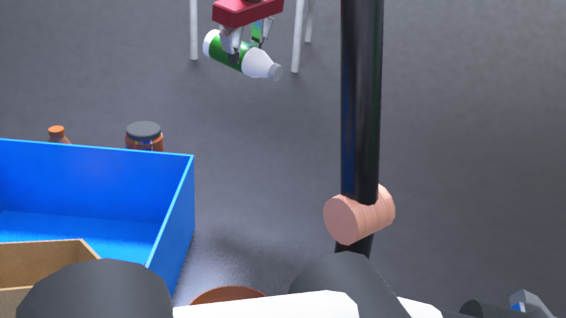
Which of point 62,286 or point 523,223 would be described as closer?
point 62,286

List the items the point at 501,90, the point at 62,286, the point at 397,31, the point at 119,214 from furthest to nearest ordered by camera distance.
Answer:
the point at 397,31 → the point at 501,90 → the point at 119,214 → the point at 62,286

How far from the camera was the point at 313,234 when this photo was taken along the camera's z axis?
1.096 meters

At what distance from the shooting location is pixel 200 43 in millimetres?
2123

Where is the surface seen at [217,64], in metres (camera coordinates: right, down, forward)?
(-0.238, -0.344, 1.929)

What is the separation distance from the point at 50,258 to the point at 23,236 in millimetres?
238

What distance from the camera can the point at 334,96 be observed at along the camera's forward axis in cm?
174.3

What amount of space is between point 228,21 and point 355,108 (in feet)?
0.896

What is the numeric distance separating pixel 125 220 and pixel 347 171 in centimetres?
52.6

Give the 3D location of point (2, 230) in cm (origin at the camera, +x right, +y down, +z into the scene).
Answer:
(-54.7, 14.0, 103.3)

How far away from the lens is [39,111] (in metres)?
1.500

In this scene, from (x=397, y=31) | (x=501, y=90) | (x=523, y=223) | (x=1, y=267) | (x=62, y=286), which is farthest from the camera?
(x=397, y=31)

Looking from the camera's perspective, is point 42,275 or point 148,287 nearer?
point 148,287

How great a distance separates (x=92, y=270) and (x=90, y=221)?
2.691ft

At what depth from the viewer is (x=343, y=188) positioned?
80.4 cm

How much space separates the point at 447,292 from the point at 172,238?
20.01 inches

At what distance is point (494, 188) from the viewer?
1304 mm

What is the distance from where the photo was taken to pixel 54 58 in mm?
1865

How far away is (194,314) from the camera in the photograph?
333 millimetres

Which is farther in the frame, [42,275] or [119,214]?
[119,214]

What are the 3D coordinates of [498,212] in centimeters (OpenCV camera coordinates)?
(49.5, 12.3, 121.5)

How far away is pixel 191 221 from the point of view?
103.7 cm

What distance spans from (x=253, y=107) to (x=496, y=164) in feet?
2.346
